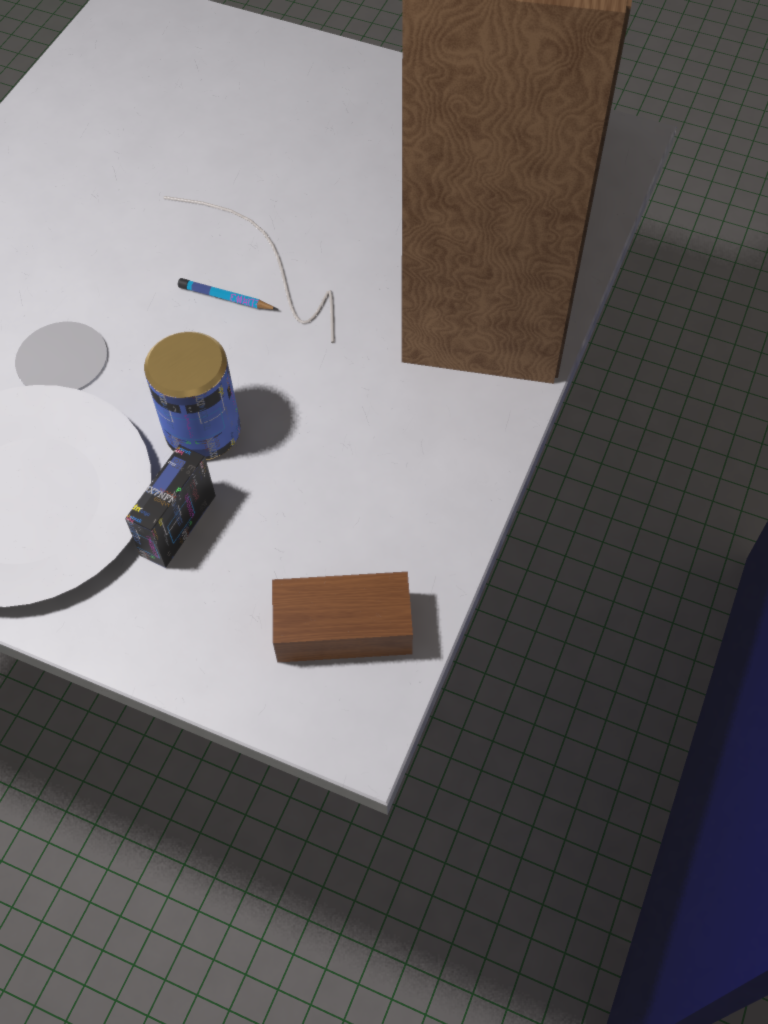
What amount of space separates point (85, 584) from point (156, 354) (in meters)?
0.216

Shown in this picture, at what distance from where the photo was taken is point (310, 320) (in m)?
1.178

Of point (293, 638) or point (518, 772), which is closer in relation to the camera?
point (293, 638)

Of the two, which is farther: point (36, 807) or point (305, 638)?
point (36, 807)

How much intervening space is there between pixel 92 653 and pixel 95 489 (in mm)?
166

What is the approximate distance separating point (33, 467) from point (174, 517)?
0.176 metres

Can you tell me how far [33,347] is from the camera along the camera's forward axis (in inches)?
45.75

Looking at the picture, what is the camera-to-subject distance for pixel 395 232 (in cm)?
124.2

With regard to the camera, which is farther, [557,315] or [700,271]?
[700,271]

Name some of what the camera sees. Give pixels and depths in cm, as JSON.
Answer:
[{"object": "block", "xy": [341, 617], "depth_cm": 96.5}]

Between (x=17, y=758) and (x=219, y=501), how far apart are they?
3.166ft

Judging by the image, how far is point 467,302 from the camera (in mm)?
1056

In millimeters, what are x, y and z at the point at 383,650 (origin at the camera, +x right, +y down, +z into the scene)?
(0, 119, 980)

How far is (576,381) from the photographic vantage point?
219.9 centimetres

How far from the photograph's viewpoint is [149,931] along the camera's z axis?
1696 millimetres

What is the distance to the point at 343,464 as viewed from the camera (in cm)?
109.1

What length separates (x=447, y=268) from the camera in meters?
1.023

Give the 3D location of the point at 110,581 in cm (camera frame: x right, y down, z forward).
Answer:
(-24.7, 6.3, 103.0)
